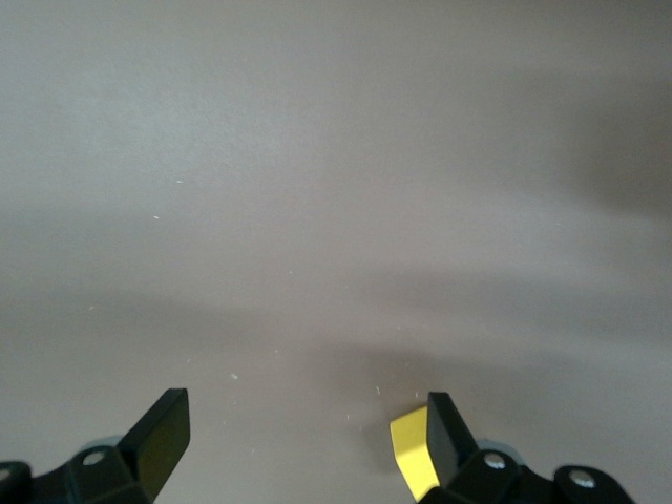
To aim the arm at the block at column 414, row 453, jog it 67 mm to the right and 99 mm down.
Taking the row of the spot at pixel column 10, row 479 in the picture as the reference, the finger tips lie above it.
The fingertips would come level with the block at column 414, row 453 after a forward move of 118 mm.
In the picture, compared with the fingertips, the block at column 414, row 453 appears lower.
